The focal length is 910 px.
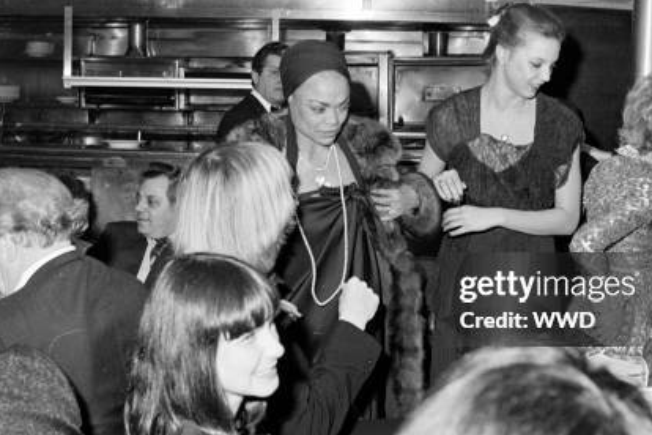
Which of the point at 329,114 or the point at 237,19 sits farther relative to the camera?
the point at 237,19

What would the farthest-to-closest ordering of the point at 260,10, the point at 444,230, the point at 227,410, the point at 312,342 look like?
the point at 260,10 > the point at 444,230 > the point at 312,342 > the point at 227,410

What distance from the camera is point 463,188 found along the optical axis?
120 inches

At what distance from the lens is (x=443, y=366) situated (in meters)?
3.29

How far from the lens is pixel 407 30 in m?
8.54

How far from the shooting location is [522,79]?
10.0 feet

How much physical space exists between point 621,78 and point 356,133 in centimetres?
293

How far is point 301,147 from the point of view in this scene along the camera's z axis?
2901mm

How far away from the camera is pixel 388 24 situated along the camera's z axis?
8268 mm

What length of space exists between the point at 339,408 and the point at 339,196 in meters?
0.80

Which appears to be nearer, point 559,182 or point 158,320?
point 158,320

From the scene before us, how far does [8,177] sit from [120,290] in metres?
0.48

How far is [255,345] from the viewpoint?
1722mm

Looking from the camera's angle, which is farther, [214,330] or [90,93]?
[90,93]

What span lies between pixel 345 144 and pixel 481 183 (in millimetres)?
535

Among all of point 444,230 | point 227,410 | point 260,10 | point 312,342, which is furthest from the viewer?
point 260,10

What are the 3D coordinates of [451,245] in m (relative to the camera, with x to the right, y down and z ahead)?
(0.45, 0.10, 3.26)

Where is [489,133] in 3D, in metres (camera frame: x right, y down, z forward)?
(0.57, -0.29, 3.18)

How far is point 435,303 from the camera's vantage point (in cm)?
333

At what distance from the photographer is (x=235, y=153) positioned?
224 centimetres

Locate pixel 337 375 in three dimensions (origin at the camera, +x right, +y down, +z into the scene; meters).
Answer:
(0.03, 0.39, 2.24)

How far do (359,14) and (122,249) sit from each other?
173 inches

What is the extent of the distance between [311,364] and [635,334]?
1029 mm
